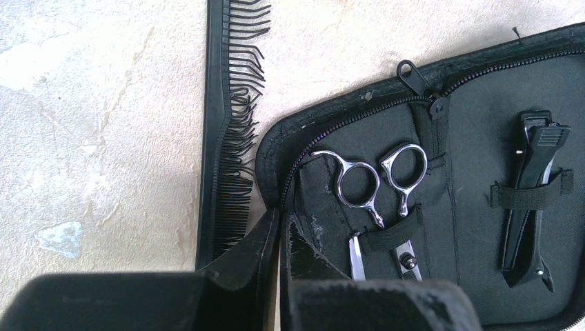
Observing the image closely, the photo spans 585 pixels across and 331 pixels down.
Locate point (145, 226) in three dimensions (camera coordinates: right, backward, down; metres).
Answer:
(-0.069, -0.133, 0.026)

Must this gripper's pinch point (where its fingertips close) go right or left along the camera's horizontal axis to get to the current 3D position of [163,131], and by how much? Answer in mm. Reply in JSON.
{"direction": "left", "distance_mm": 48}

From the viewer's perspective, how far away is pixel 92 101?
0.111 metres

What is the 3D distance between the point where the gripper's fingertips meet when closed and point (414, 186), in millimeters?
76

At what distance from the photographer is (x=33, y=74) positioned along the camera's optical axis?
0.337 feet

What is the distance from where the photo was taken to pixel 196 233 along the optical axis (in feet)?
0.469

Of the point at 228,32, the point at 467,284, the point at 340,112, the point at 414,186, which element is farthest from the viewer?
the point at 467,284

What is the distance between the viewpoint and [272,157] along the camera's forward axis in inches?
5.56

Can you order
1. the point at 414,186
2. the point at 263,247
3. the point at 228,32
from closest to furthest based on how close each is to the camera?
the point at 263,247, the point at 228,32, the point at 414,186

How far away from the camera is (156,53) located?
4.47 inches

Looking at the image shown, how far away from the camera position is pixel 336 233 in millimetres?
165

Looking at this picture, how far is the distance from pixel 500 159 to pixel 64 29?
214mm

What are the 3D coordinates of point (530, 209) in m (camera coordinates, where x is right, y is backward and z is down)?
(0.137, -0.172, 0.024)

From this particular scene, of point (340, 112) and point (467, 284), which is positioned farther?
point (467, 284)

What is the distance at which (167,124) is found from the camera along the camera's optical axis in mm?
123

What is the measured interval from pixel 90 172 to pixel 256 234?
73 millimetres

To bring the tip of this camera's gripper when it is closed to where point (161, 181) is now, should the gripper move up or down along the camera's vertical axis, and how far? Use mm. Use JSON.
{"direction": "up", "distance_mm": 19}

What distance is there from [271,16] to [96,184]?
0.100 m

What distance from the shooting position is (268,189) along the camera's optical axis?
0.145 meters

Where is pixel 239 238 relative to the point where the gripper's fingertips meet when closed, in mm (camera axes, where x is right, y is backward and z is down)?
(-21, -2, 11)

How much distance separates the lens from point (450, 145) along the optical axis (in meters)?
0.164

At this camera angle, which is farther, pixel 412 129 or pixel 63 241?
pixel 412 129

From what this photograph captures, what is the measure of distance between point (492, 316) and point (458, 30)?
0.665 ft

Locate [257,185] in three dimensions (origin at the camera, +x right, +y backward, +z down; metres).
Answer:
(-0.019, -0.145, 0.009)

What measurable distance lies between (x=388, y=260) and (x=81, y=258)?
0.527ft

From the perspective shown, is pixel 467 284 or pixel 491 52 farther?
pixel 467 284

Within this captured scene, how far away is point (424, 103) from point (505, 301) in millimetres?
169
